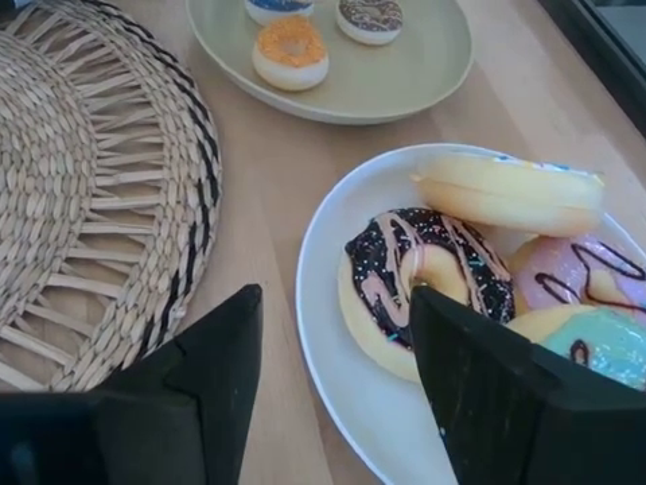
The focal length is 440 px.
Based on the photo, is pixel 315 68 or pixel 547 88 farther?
pixel 547 88

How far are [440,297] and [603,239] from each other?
0.147m

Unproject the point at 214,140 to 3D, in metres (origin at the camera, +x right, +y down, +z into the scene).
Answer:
(-0.063, -0.059, 0.248)

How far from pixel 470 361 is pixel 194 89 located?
0.798ft

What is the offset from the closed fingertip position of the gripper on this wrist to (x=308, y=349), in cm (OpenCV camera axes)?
(-0.8, 2.6, 7.3)

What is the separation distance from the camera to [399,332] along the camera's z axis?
18.5 centimetres

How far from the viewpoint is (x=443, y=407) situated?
8.8cm

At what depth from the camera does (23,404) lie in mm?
33

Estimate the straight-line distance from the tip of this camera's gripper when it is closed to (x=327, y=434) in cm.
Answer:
10.2

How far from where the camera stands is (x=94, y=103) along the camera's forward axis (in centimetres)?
24.2

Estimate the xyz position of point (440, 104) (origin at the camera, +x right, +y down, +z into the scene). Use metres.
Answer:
(0.080, -0.095, 0.307)

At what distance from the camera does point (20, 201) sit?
0.203 m

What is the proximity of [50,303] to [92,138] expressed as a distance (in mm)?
96

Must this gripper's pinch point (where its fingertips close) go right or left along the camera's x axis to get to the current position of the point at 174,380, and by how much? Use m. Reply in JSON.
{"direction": "left", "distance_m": 0.022}

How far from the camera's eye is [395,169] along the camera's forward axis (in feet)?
0.804

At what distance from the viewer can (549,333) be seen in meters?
0.167

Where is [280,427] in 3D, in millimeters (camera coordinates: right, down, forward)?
(-18, 79, 186)

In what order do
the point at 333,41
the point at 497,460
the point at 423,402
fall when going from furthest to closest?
1. the point at 333,41
2. the point at 423,402
3. the point at 497,460

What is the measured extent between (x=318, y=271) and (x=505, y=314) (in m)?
0.084

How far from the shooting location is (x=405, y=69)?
1.014ft

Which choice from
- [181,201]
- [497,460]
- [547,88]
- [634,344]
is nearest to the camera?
[497,460]

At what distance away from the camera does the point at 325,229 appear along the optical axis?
21.8 cm

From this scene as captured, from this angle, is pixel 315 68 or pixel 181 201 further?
pixel 315 68

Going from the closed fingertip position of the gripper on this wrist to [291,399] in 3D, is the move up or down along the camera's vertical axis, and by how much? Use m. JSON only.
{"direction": "down", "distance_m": 0.051}

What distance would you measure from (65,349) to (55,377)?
0.040ft

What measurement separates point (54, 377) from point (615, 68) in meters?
0.418

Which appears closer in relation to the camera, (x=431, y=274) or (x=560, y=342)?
(x=560, y=342)
